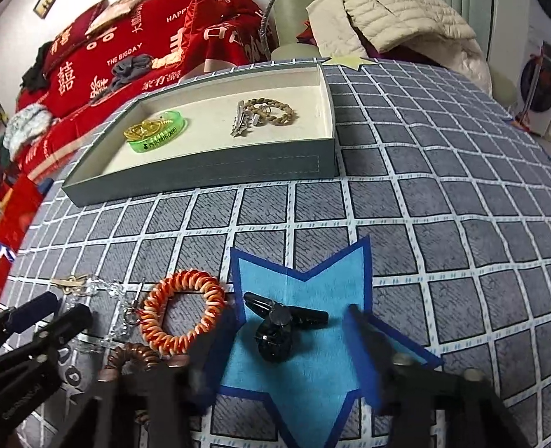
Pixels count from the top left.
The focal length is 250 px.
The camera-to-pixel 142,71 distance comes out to 42 inches.
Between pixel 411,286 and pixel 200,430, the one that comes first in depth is pixel 200,430.
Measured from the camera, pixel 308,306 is 5 inches away.
